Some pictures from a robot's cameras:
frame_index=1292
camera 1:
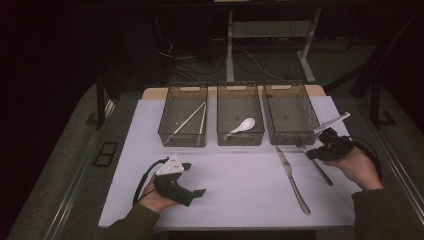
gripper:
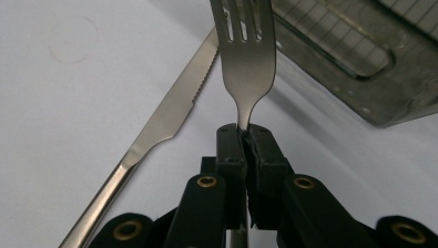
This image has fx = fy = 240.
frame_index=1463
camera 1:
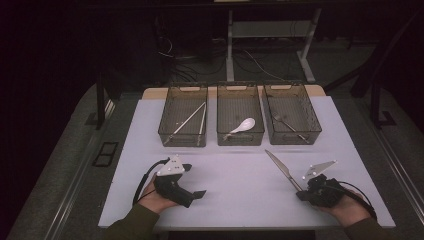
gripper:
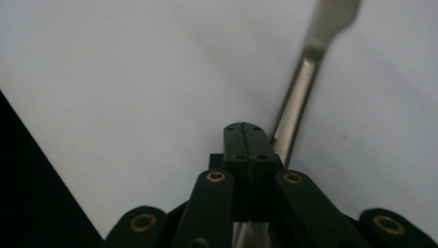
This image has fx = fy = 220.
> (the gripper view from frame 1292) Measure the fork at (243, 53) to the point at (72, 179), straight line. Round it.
roughly 14 centimeters
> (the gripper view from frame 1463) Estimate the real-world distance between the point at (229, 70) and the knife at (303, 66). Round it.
Estimated: 4 centimeters.
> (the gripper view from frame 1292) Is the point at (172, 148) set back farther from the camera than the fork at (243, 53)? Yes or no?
yes
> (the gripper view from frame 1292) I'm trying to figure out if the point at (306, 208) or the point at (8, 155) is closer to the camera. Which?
Pretty sure it's the point at (306, 208).
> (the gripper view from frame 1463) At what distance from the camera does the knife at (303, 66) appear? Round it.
It's about 11 centimeters away.
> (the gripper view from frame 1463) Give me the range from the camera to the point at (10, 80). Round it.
I'd estimate 12 centimeters.
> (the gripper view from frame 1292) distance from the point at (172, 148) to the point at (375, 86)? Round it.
About 14 centimeters.
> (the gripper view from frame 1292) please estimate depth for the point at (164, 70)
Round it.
Roughly 17 centimeters.
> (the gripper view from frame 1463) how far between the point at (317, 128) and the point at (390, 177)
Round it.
That's roughly 4 centimeters.
